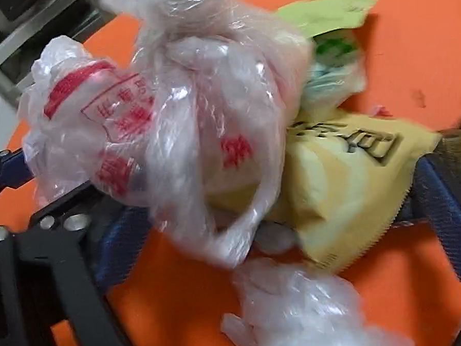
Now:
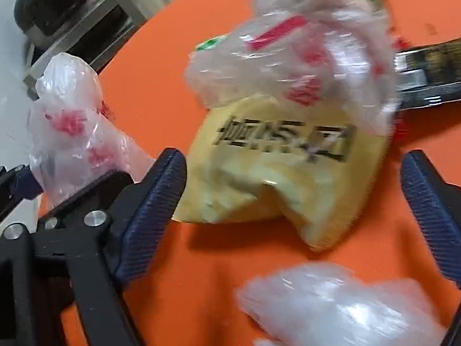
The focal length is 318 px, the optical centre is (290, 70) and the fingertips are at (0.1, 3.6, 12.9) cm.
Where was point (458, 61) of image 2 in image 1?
[456, 167]
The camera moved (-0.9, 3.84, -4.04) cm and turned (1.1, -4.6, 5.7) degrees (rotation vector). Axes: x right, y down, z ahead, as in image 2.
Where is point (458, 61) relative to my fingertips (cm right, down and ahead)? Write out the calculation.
Same point in image 1: (456, 167)
Lens distortion: too large to triangulate
Estimated depth: about 15.2 cm
Right of the camera: about 8.9 cm
Down from the camera: about -0.4 cm
Offset = (right, down, depth) - fingertips = (8.9, -0.4, 15.2) - (0.1, 3.6, 12.9) = (8.8, -4.0, 2.3) cm
If I closed now, would that point be between the fingertips? no
